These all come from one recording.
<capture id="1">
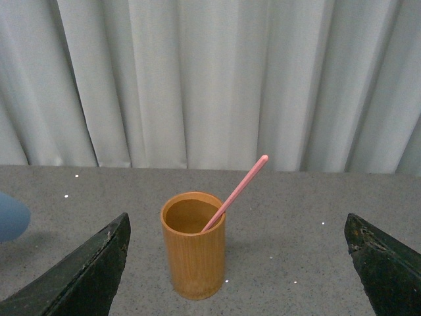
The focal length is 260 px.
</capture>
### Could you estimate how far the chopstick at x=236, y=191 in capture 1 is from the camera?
299 millimeters

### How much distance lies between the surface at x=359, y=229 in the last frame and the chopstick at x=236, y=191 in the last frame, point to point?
210 millimeters

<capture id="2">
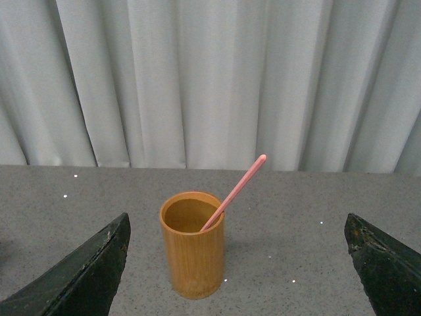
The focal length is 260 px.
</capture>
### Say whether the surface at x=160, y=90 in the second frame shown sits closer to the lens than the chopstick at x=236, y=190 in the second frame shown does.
no

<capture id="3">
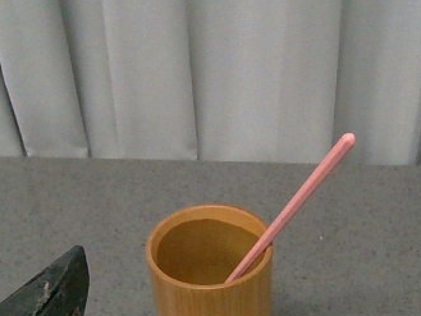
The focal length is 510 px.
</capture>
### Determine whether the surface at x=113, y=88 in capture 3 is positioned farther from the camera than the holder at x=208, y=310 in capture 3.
yes

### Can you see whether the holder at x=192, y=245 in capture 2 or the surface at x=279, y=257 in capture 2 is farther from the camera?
the surface at x=279, y=257 in capture 2

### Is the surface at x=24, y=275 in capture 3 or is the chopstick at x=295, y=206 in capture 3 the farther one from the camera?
the surface at x=24, y=275 in capture 3

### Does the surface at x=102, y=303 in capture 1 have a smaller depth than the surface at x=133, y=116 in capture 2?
yes

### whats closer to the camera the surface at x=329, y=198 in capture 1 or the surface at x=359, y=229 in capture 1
the surface at x=359, y=229 in capture 1

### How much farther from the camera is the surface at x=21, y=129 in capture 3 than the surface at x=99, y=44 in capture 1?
142 millimeters

